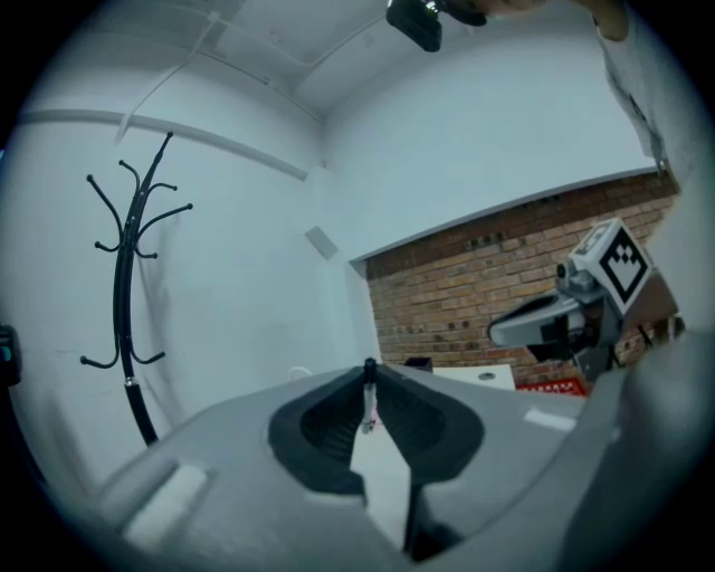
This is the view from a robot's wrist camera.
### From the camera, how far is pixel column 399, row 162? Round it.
84 cm or so.

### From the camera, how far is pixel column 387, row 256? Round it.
107 cm or so.

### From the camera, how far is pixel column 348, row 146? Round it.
108 cm or so.

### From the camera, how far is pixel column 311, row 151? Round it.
114 cm or so.

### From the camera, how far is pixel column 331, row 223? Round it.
104 cm or so.

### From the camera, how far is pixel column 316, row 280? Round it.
102 cm or so.

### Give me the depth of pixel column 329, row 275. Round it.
Pixel column 329, row 275 sits about 109 cm away.

